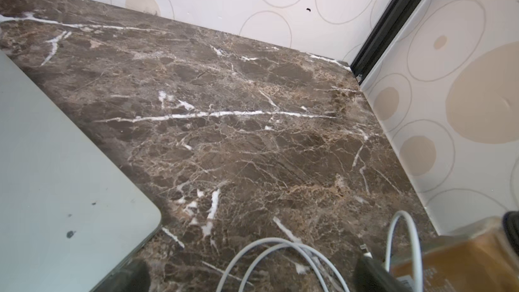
the spice jar located at (490,272) distance (gripper tips) = 5 inches
the silver laptop located at (30,173) distance (gripper tips) = 7 inches
